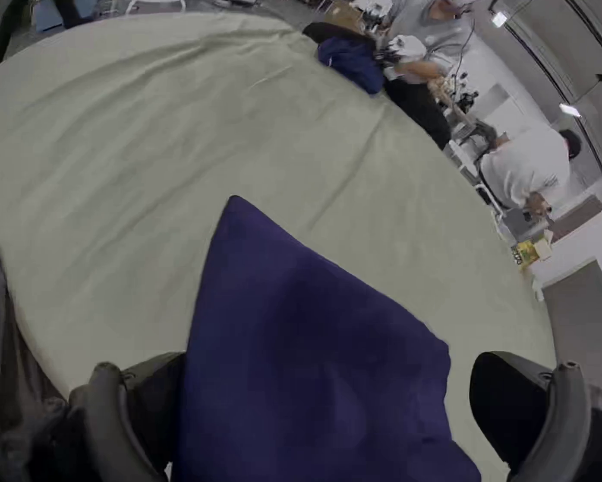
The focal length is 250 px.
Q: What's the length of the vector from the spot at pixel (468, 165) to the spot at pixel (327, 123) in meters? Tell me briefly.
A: Approximately 1.230 m.
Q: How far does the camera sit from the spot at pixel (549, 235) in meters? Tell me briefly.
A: About 0.630 m.
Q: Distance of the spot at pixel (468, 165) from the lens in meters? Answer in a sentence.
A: It's 1.199 m away.
